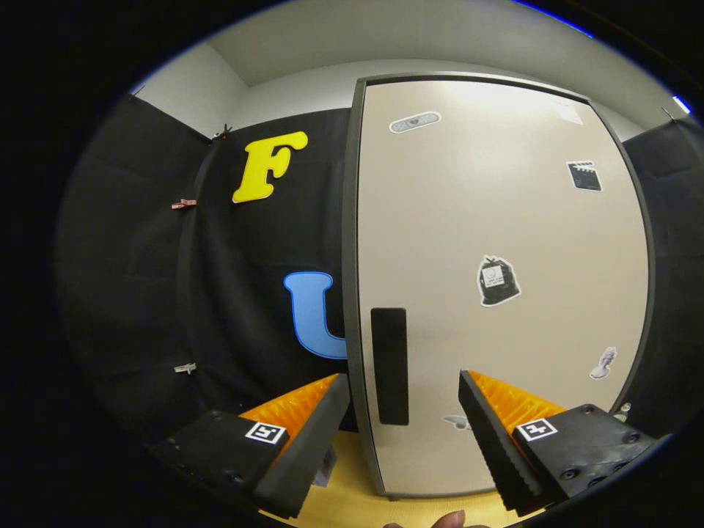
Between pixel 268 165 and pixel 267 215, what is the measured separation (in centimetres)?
27.2

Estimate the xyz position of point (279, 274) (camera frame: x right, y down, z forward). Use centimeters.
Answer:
(-25.2, 3.9, 80.8)

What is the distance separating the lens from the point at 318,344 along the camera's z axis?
72.7 centimetres

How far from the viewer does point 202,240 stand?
0.913m

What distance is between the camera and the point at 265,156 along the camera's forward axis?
3.007ft

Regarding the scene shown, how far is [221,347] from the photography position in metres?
0.819

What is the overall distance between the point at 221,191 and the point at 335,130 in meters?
0.582

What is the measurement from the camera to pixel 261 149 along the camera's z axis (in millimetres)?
928

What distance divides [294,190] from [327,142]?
10.48 inches

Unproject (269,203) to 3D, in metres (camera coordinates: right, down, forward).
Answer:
(-0.325, -0.262, 0.865)

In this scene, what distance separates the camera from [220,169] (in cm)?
97.4

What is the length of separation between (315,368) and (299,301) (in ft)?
0.878

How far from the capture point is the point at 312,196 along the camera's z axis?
2.719 ft

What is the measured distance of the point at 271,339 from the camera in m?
0.783
